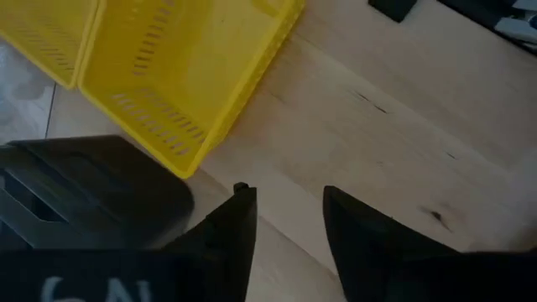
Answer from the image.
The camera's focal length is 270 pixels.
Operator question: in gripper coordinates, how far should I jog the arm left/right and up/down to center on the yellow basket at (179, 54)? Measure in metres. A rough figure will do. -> Left: 0.09 metres / up: 0.06 metres
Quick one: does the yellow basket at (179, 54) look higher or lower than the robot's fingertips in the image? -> Higher
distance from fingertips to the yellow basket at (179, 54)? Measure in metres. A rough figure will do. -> Roughly 0.18 metres
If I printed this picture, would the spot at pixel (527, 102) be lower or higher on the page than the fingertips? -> Higher
